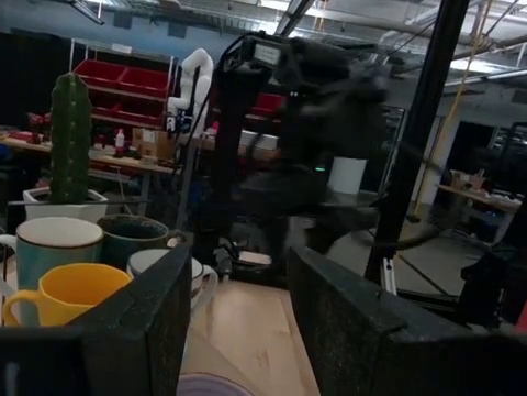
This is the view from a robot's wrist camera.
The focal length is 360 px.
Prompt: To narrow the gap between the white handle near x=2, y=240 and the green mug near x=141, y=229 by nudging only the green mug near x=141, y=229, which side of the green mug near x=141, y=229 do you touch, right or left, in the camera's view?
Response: right

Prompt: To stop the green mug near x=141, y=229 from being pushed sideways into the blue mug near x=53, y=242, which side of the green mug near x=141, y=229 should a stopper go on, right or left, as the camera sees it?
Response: left

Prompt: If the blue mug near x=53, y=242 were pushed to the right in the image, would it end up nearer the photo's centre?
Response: yes

